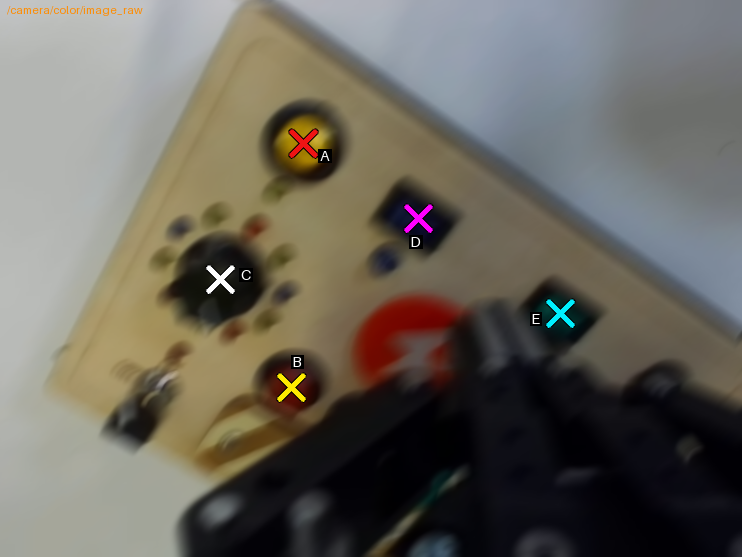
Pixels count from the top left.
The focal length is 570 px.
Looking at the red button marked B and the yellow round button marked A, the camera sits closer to the yellow round button.
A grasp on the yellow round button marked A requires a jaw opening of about 15mm.
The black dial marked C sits 163mm from the camera.
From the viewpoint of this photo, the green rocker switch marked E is 170mm away.
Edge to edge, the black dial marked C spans 25mm.
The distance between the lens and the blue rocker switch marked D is 164mm.
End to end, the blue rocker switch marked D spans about 21mm.
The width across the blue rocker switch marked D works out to 15mm.
